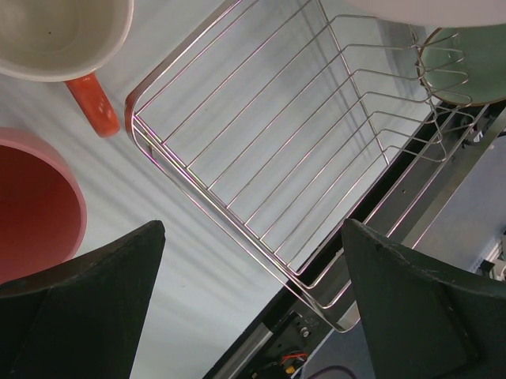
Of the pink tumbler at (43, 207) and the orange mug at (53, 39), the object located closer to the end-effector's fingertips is the pink tumbler.
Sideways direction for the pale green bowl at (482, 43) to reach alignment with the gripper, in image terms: left.
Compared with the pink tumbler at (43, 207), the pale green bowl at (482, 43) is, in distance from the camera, farther.
